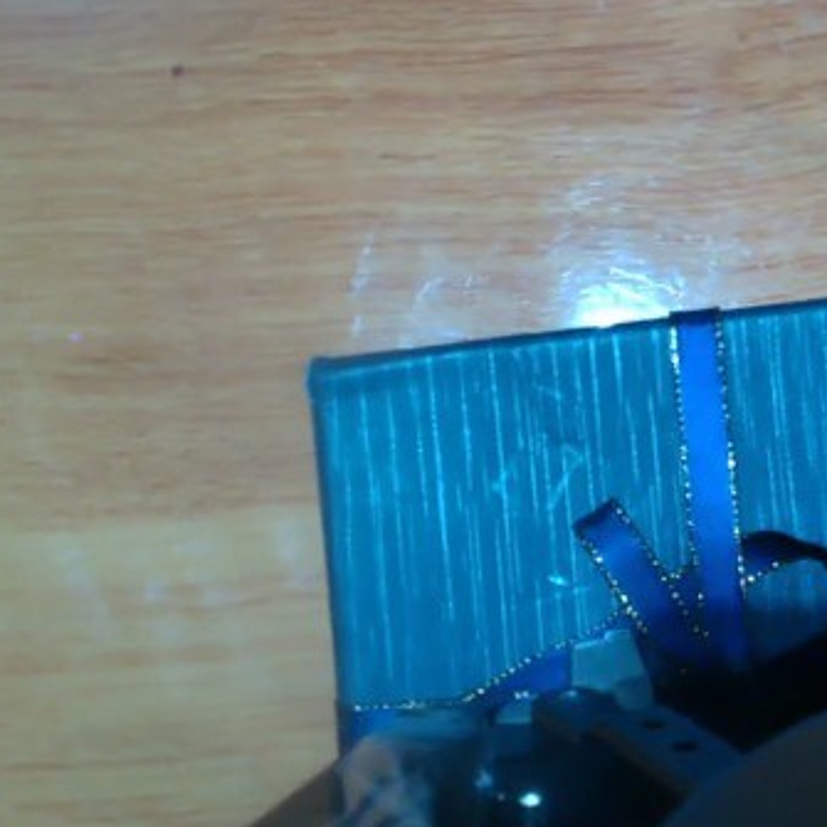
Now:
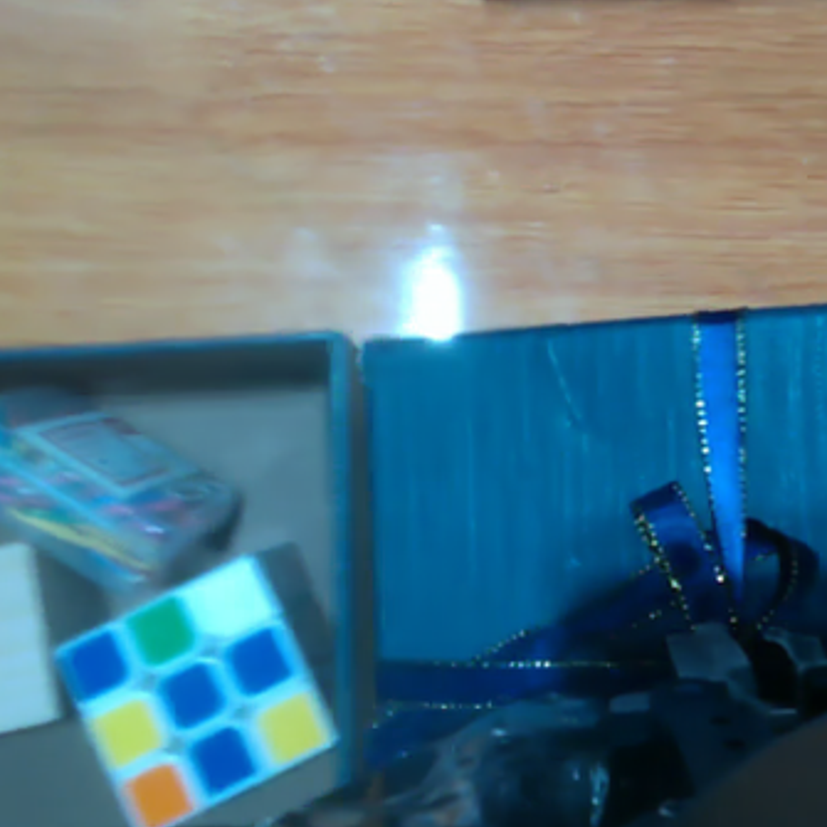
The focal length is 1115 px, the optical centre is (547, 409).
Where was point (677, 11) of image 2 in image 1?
out of view
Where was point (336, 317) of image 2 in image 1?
out of view
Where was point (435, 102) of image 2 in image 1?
out of view
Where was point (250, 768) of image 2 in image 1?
out of view
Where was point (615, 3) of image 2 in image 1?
out of view
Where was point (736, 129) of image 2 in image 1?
out of view
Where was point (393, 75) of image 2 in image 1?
out of view
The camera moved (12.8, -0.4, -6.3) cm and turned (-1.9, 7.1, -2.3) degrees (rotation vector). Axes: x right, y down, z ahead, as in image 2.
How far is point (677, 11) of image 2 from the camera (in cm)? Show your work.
Match in image 1: out of view, so can't triangulate
Depth ≈ 36.7 cm
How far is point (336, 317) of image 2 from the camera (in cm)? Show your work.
Match in image 1: out of view, so can't triangulate
Depth ≈ 35.8 cm
